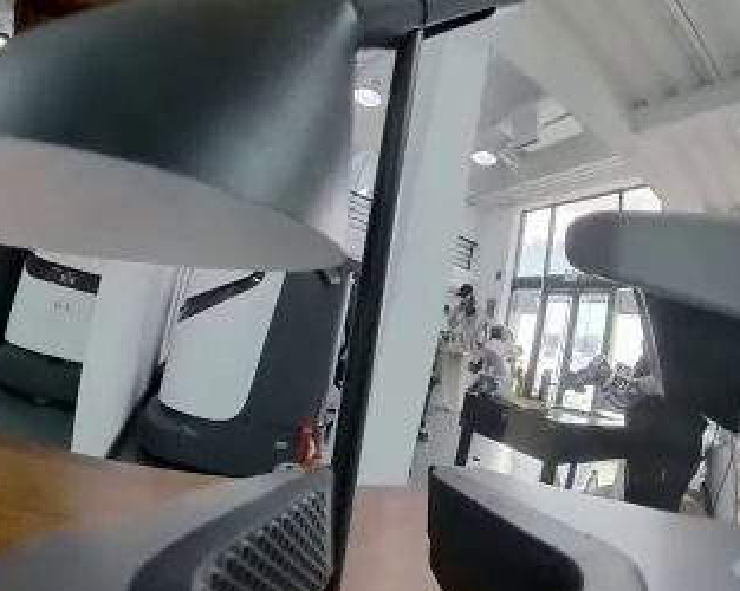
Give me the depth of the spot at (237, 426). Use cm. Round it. 133 centimetres.
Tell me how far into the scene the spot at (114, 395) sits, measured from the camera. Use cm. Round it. 112 centimetres.
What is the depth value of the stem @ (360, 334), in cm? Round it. 14 centimetres.
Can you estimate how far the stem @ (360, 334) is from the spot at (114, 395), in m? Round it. 1.38 metres.
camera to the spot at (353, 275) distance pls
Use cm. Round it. 156 centimetres.
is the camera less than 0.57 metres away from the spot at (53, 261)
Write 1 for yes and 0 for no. 0
